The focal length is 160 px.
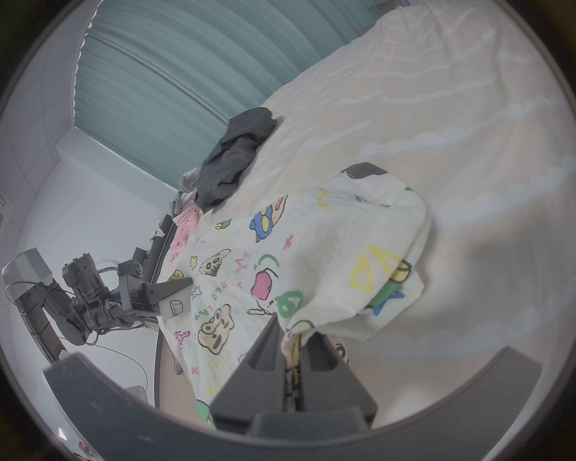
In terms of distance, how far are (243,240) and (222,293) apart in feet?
0.26

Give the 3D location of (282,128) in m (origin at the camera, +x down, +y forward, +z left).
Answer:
(-0.254, 0.345, 0.014)

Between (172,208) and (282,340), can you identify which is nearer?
(282,340)

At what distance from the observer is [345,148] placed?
161 mm

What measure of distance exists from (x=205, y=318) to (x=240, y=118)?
0.47 m

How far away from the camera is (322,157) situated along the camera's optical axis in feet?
0.60

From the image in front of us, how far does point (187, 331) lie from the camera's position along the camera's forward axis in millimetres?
183

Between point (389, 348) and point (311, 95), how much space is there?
1.664ft

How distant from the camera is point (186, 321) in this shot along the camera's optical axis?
0.18 m

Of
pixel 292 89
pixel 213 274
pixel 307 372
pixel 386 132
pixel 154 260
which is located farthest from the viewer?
pixel 154 260

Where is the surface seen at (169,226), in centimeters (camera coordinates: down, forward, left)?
(-6.5, 203.9, 180.9)

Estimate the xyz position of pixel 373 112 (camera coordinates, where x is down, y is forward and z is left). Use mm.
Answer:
(-147, 149, -107)

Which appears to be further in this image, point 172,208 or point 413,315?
point 172,208

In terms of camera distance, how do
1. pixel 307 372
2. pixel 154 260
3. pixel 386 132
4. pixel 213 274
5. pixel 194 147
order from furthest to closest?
pixel 154 260
pixel 194 147
pixel 213 274
pixel 386 132
pixel 307 372

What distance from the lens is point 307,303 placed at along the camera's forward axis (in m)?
0.08

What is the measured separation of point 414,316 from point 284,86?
1.21 meters

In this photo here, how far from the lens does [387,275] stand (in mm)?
79

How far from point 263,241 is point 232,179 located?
0.738ft

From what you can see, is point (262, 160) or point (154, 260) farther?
point (154, 260)

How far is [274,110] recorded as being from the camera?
55.5 centimetres

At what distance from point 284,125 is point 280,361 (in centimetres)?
43.7

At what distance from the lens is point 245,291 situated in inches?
6.70

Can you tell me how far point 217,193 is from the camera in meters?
0.34
